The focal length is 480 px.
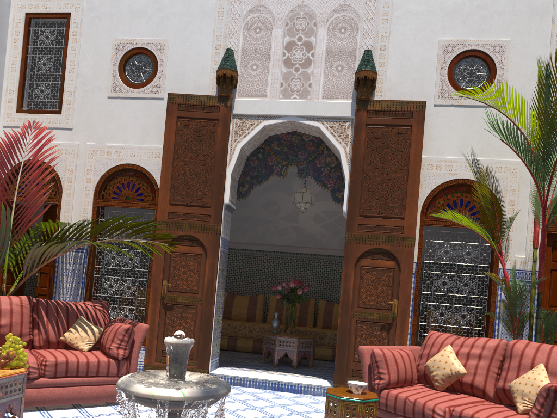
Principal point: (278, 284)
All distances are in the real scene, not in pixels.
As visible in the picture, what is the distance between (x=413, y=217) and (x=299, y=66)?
1.66 m

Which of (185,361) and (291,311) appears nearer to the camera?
(185,361)

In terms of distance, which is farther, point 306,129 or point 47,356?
point 306,129

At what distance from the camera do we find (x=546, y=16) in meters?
3.89

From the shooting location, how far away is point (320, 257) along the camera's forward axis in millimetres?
6400

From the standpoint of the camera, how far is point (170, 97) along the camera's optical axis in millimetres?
4214

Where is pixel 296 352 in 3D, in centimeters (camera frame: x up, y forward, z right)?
(-70, 486, 18)

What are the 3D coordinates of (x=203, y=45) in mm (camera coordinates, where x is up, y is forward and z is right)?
(2159, 4309, -681)

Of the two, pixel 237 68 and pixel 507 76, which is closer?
pixel 507 76

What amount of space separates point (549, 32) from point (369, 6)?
1477 millimetres

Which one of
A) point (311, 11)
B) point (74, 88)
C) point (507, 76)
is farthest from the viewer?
point (74, 88)

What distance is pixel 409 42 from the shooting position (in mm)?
4043

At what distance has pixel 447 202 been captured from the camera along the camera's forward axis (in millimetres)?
3968

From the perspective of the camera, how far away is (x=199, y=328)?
4.16m

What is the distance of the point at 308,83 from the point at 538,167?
2.12 meters

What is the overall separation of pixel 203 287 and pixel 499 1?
345 cm

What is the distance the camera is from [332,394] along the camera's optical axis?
2.58 metres

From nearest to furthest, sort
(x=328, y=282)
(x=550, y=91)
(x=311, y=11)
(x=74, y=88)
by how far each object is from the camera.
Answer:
(x=550, y=91) < (x=311, y=11) < (x=74, y=88) < (x=328, y=282)

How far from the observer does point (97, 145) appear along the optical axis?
4.42 metres

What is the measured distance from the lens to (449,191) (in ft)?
13.1

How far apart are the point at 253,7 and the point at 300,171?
4.91ft

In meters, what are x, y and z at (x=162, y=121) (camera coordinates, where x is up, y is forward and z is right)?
(1.48, 4.34, -1.05)

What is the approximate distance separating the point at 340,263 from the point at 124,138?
3.17m
